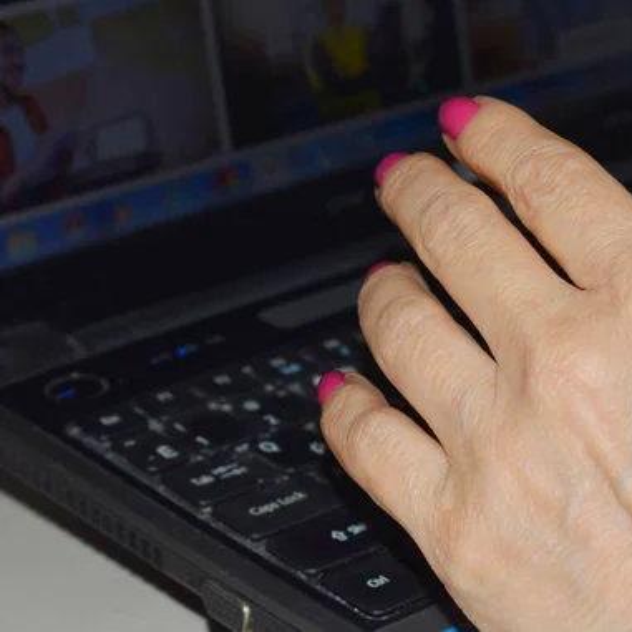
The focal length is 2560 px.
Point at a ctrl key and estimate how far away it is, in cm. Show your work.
Position in the image: (375, 586)
Edge pixels: (322, 581), (423, 589)
Apparent size = sqrt((423 - 322)^2 + (589 - 581)^2) = 101 px
Actual size ≈ 2.0 cm
Distance from the camera = focal length * actual size / apparent size = 2560 * 2.0 / 101 = 50.7 cm
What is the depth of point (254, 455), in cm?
54.5
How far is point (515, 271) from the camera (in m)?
0.476
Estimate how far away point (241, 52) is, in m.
0.613
